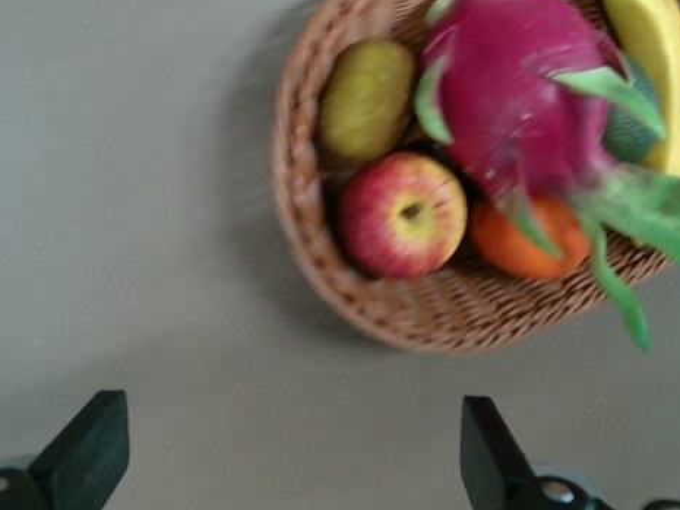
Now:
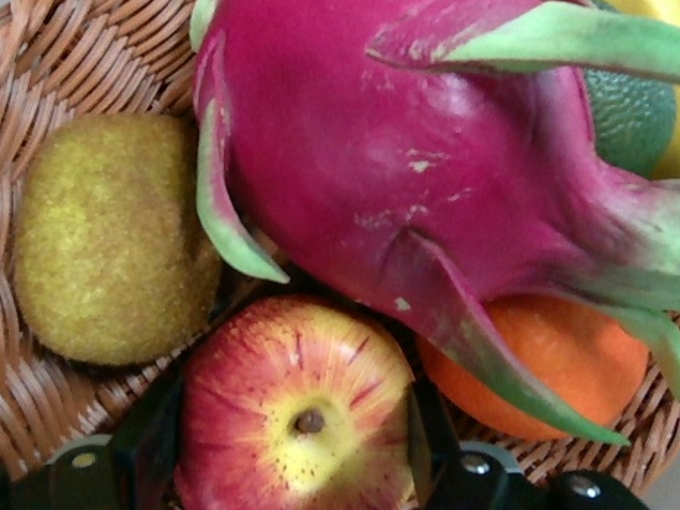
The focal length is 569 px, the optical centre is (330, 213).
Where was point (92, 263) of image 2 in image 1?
[368, 106]
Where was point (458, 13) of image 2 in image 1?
[565, 60]
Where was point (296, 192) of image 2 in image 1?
[467, 109]
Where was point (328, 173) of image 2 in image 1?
[485, 106]
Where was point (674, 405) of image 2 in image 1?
[589, 288]
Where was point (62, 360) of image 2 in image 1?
[321, 146]
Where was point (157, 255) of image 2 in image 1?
[392, 114]
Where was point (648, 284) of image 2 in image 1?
[597, 203]
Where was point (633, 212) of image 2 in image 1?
[603, 170]
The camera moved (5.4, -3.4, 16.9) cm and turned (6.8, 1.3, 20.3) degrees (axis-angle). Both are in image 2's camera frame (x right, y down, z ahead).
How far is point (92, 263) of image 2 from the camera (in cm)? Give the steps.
In image 1: (368, 106)
Lens distortion: small
Without the rotation = (368, 106) rotated by (-6.8, -1.3, -20.3) degrees = (328, 169)
Disparity in x = 328 - 92 = 236 px
Pixels from centre = 328 - 330 = -2 px
Depth = (focal length * move right - pixels from centre * move ahead) / disparity = (569 * 5.4 - (-2) * 16.9) / 236 = (3072.6 - (-33.8)) / 236 = 3106.4 / 236 = 13.2 cm
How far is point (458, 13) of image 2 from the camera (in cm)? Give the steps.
In image 1: (565, 60)
Lens distortion: small
Without the rotation = (565, 60) rotated by (-6.8, -1.3, -20.3) degrees = (490, 64)
Disparity in y = 64 - 13 = 51 px
Pixels from centre = 64 - 213 = -149 px
Depth = (focal length * move down - pixels from centre * move ahead) / disparity = (569 * (-3.4) - (-149) * 16.9) / 51 = (-1934.6 - (-2518.1)) / 51 = 583.5 / 51 = 11.4 cm
